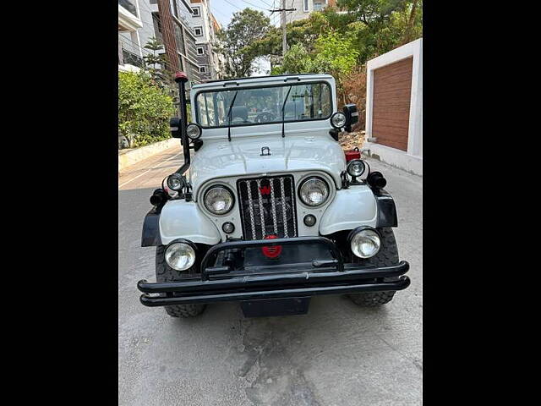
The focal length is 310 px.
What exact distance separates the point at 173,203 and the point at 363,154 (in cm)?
898

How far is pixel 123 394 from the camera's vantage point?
2.07 m

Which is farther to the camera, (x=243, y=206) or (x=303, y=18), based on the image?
(x=303, y=18)

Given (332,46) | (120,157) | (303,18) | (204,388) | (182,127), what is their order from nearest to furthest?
(204,388) < (182,127) < (120,157) < (332,46) < (303,18)

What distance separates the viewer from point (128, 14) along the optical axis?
1884 centimetres

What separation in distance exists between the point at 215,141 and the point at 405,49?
21.4 feet

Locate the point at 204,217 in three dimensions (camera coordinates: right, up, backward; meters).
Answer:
(-0.47, -0.11, -2.22)

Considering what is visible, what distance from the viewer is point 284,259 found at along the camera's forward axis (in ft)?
7.30

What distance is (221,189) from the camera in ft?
7.22

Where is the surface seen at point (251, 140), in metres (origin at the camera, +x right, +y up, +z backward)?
(-0.19, 0.62, -3.06)

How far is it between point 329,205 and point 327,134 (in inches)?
49.3

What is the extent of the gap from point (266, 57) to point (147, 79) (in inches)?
694

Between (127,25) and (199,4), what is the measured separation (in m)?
28.2

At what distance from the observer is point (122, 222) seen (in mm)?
5418

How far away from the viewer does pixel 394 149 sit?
8.53m

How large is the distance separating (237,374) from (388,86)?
28.7 ft

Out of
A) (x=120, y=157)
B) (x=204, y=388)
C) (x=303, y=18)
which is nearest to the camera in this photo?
(x=204, y=388)

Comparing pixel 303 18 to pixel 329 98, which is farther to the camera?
pixel 303 18

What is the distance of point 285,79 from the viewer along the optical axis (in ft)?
10.5

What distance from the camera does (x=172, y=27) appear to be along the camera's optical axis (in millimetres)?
29125

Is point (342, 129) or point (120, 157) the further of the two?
point (120, 157)

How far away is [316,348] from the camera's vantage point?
2.29 metres

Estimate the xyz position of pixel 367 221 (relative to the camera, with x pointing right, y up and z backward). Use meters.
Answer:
(0.67, -0.13, -2.15)
